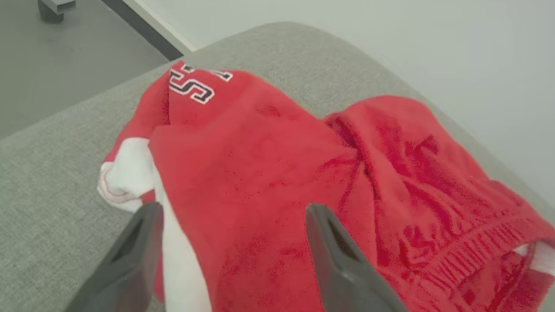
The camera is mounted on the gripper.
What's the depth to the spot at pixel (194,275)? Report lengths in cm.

10.9 centimetres

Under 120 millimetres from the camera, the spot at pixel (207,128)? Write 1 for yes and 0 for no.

0

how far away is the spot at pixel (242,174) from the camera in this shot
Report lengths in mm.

143 millimetres

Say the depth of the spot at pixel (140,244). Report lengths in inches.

3.2 inches

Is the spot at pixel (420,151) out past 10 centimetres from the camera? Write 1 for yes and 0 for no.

1

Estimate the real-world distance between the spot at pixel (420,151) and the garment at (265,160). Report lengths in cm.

8.9 centimetres

